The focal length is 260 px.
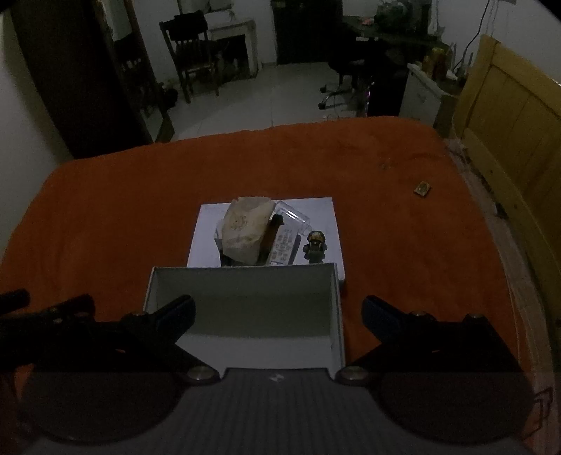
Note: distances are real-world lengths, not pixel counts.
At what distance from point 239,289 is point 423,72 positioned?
1282mm

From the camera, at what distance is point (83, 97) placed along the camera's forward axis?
104.7 cm

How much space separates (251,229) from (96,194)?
29.41 inches

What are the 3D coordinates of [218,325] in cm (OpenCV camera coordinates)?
(-13.7, 18.8, 53.3)

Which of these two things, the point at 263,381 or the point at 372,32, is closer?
the point at 263,381

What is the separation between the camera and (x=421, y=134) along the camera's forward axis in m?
0.855

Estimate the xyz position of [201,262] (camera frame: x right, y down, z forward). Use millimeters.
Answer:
(-192, 57, 604)

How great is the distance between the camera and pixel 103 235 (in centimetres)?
71.2

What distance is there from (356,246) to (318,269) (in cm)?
19.6

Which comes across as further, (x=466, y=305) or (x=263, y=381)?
(x=466, y=305)

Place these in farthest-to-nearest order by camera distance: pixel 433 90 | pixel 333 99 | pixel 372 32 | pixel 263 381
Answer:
pixel 333 99 > pixel 372 32 > pixel 433 90 > pixel 263 381

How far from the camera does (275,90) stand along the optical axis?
222.3cm

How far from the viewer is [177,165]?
87.8cm

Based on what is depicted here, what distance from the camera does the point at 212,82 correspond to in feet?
7.982

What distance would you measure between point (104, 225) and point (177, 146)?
428mm

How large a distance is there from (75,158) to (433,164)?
6.757 ft

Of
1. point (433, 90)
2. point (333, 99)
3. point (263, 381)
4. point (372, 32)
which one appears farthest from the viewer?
point (333, 99)

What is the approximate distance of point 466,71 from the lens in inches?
32.06

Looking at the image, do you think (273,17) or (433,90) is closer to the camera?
(433,90)

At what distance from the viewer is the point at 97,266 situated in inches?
25.37

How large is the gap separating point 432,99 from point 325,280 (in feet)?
3.321

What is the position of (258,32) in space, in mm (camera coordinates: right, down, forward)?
(-267, -2381, 2351)

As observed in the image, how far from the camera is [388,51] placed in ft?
4.013
